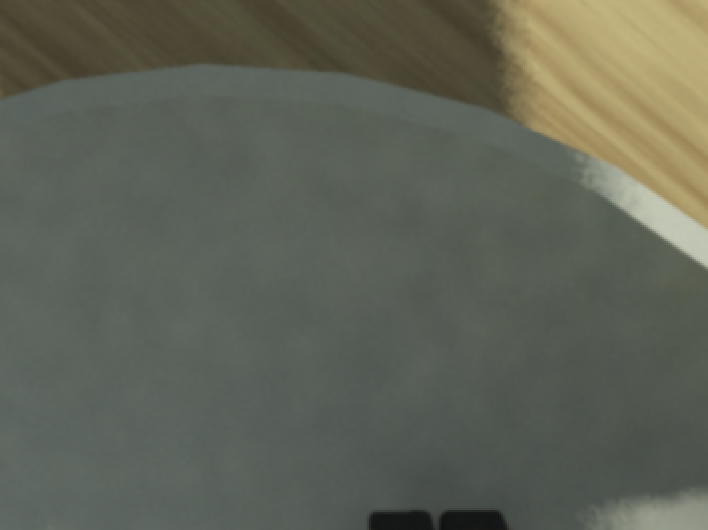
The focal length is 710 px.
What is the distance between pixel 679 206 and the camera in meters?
0.101

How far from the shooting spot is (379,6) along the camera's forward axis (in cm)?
10.1

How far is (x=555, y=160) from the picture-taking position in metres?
0.070

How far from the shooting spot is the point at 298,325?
0.097 m

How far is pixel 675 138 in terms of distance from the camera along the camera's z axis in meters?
0.100

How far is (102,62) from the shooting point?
10.4 cm

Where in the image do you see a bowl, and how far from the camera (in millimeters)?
[236,401], 102 millimeters

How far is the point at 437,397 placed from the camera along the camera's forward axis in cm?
9.9
